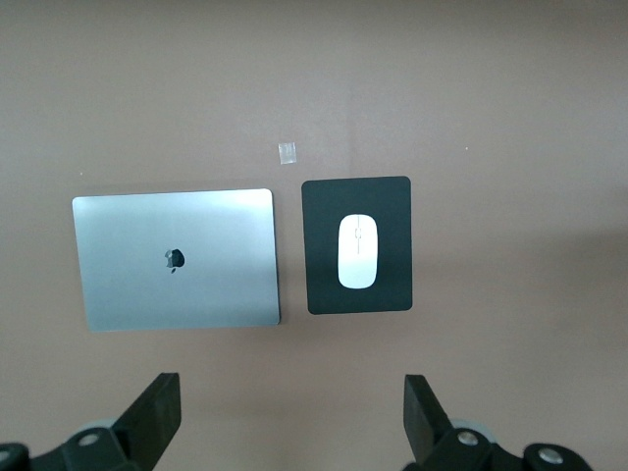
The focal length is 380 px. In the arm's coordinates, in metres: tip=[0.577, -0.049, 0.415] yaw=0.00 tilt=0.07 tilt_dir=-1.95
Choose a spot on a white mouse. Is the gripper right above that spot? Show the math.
White mouse: at (358, 228)
Where the gripper would land: (317, 237)
Offset right in the image ≈ 0.062 m
Offset up in the image ≈ 0.014 m
Image right, in the arm's axes = (cos(yaw), sin(yaw)) = (cos(0.00), sin(0.00)) = (1.000, 0.000)
Image up, in the arm's axes = (-sin(yaw), cos(yaw)) = (0.000, 1.000)
Move = offset right × image right + offset up × image up = 0.062 × (1.000, 0.000) + 0.014 × (0.000, 1.000) = (0.062, 0.014) m
Goal = tip + move = (0.577, -0.049) + (0.062, 0.014) = (0.639, -0.035) m
Length of the move = √(0.062² + 0.014²) = 0.064 m
Lined up (within 0.02 m)? 0.064 ≥ 0.02, so no
